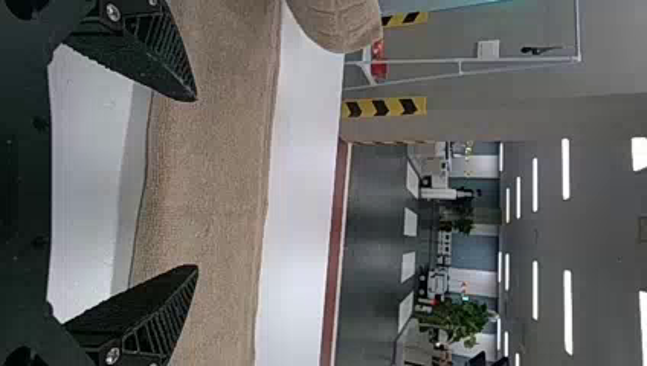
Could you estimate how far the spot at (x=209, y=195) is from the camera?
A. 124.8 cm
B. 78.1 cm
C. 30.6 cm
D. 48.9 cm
C. 30.6 cm
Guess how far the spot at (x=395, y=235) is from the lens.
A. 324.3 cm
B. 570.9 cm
B. 570.9 cm
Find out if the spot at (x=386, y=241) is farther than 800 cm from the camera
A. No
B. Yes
A. No
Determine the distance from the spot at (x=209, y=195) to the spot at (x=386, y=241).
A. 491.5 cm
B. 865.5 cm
A. 491.5 cm
